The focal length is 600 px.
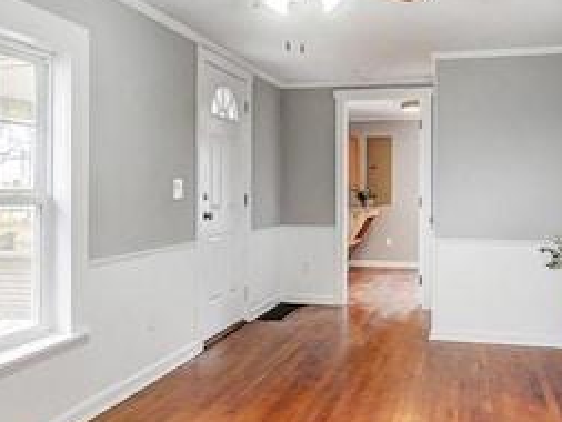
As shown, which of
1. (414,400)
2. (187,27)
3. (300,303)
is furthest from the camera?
(300,303)

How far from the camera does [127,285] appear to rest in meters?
3.70

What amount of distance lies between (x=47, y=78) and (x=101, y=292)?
46.3 inches

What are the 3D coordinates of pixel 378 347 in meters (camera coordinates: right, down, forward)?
(0.78, 1.06, 4.73)

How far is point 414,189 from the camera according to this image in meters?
9.21

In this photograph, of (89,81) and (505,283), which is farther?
(505,283)

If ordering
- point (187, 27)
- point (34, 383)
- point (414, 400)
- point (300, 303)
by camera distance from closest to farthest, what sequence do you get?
point (34, 383)
point (414, 400)
point (187, 27)
point (300, 303)

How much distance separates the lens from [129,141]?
12.1 feet

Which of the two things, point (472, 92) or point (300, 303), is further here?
point (300, 303)

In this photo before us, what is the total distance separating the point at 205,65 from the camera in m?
4.64

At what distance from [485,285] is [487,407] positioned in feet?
5.06

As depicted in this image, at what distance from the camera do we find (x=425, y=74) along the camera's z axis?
18.4 ft

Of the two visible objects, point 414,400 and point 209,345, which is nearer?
point 414,400

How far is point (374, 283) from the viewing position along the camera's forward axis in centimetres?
784

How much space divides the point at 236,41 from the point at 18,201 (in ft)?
7.35

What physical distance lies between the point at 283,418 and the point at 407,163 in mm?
6425

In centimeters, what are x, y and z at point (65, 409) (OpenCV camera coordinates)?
(-106, 99, 320)

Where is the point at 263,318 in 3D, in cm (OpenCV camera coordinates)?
(-14, 101, 583)

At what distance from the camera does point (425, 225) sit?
6.30 meters

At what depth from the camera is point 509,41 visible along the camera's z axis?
14.1ft

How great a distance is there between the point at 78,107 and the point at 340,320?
3.35 metres

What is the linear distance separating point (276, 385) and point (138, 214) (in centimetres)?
138

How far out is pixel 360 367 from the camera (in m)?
4.22
